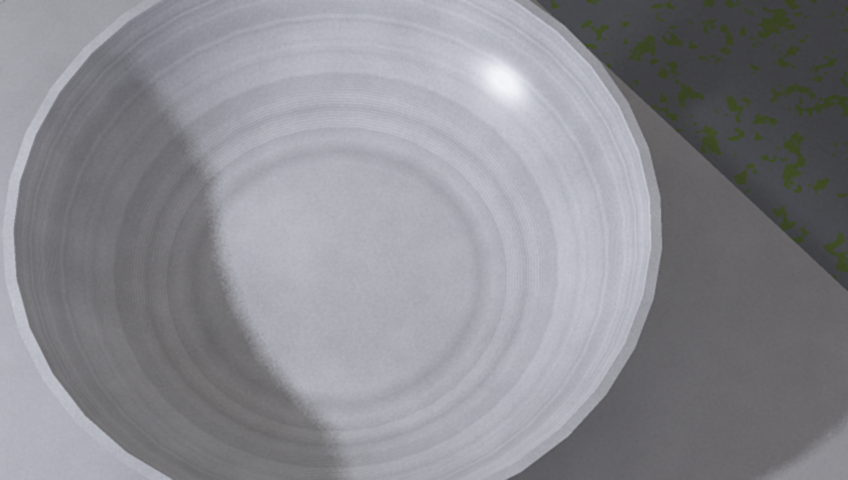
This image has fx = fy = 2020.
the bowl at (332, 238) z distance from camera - 600 millimetres
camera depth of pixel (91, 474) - 569 millimetres
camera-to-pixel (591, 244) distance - 581 millimetres
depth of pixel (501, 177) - 605 millimetres
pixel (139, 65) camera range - 598 millimetres
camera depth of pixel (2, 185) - 612 millimetres
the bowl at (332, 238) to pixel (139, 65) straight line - 77 millimetres
